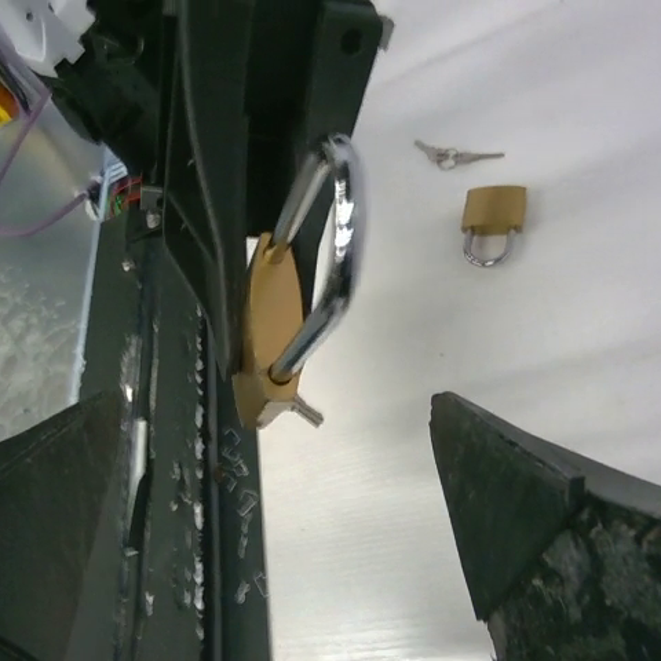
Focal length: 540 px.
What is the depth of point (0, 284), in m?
0.595
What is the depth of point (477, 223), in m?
0.347
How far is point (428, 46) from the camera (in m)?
0.468
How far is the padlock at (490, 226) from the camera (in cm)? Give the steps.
Real span ≈ 3.6 cm
Edges: (462, 226), (522, 226)
Span in pixels = 522 − 462 = 60 px
Distance from the camera = focal length × real span ÷ span in pixels = 540 × 3.6 ÷ 60 = 32.4 cm
